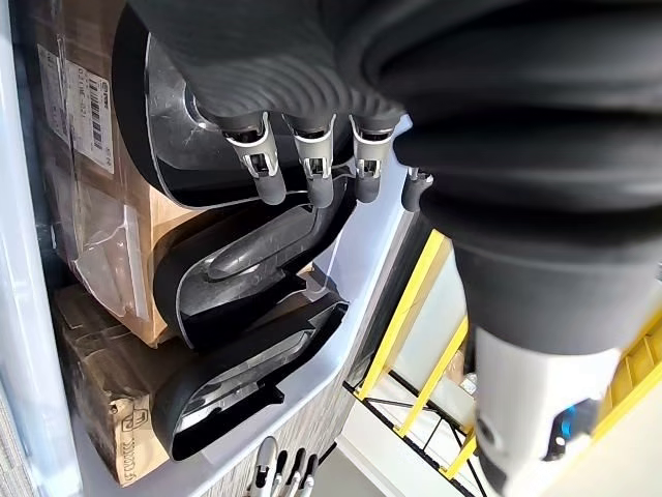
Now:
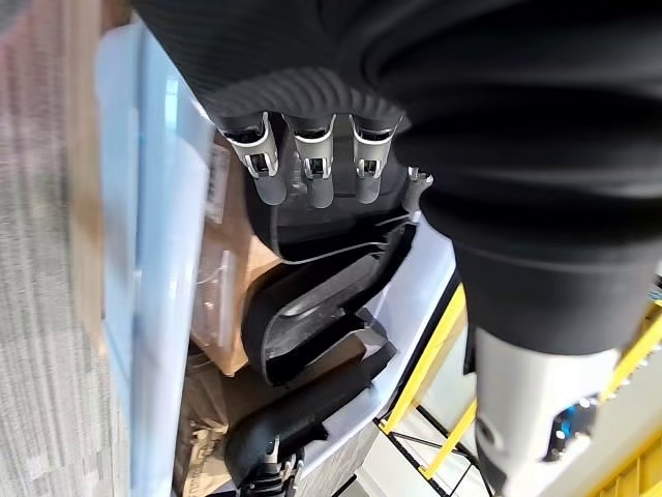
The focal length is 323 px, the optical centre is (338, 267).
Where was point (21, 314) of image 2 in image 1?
out of view
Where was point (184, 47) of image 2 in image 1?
on the gripper
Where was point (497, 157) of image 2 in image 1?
on the gripper
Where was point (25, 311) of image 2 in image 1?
out of view
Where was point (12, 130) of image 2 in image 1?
out of view
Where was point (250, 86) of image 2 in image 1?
on the gripper
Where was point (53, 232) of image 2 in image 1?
out of view
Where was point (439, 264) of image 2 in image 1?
[383, 218]
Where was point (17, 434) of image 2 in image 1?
out of view
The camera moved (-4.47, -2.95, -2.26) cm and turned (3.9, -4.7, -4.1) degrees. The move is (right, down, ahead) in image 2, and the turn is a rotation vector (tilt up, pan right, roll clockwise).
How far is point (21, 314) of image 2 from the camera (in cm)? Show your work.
Same point in image 1: out of view, so can't triangulate
Depth ≈ 53.5 cm
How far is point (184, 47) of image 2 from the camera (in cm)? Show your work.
Same point in image 1: it moves with the camera, so can't triangulate
Depth ≈ 7.5 cm
